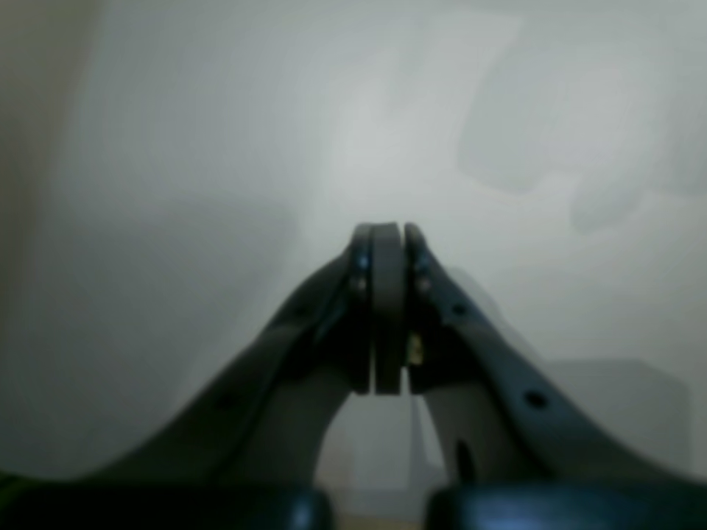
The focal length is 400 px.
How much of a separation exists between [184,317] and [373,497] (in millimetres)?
115

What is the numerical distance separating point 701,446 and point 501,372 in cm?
11.3

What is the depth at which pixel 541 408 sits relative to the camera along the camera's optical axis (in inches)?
2.34

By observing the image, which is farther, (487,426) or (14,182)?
(14,182)

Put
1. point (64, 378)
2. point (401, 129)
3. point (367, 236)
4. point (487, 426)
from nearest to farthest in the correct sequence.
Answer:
point (487, 426), point (367, 236), point (401, 129), point (64, 378)

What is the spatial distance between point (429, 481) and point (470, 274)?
3.26 inches

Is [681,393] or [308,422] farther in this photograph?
[681,393]

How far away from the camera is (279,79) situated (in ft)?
0.557

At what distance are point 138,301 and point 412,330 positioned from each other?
0.155m

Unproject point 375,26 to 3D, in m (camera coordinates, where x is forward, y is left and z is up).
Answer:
(0.155, -0.009, 0.092)

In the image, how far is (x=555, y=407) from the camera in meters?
0.060

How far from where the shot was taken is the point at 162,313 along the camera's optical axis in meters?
0.194

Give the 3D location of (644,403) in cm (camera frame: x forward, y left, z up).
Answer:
(12.7, -9.8, -4.7)

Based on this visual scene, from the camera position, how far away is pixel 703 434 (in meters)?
0.121

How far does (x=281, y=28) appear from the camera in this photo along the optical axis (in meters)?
0.169

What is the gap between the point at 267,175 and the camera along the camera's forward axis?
173mm

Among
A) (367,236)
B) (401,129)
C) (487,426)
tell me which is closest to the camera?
(487,426)

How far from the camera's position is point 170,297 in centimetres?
19.2

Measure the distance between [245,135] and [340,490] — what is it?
0.156 metres

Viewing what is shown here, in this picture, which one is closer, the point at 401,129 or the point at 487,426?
the point at 487,426

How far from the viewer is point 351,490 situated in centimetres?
16.5

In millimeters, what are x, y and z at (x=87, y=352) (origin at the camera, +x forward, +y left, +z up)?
(210, 133, -44)

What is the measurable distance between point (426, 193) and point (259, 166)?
7.3cm
